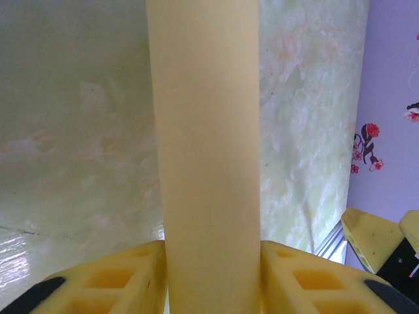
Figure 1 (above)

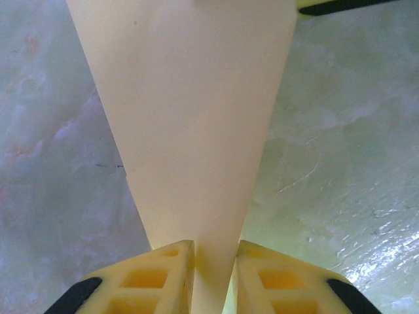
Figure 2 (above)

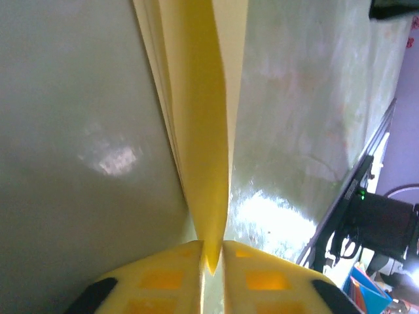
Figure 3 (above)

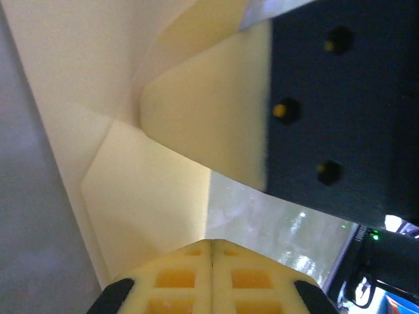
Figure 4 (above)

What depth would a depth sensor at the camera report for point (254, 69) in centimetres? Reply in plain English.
The depth at point (254, 69) is 5.2 centimeters.
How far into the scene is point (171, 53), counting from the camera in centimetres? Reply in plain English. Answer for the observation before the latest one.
Point (171, 53) lies at roughly 6.4 centimeters from the camera.
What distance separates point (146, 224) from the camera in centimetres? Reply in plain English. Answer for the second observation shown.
From the look of it, point (146, 224) is 12.9 centimeters from the camera.
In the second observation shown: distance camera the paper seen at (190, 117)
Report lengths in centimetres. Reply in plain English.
The z-distance from the camera to the paper seen at (190, 117) is 12.3 centimeters.
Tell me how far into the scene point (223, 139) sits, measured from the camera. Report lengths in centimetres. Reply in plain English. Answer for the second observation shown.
The z-distance from the camera to point (223, 139) is 11.8 centimeters.
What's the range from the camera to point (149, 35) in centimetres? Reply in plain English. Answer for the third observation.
Point (149, 35) has a depth from the camera of 6.0 centimeters.
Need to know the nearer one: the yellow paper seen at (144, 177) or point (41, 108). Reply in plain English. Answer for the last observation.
Between point (41, 108) and the yellow paper seen at (144, 177), the nearer to the camera turns out to be point (41, 108).
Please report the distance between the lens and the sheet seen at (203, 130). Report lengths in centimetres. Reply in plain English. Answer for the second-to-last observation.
Measured from the camera, the sheet seen at (203, 130) is 7.7 centimeters away.
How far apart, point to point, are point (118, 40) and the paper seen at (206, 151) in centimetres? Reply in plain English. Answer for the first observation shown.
In the real scene, point (118, 40) and the paper seen at (206, 151) are separated by 10.0 centimeters, point to point.
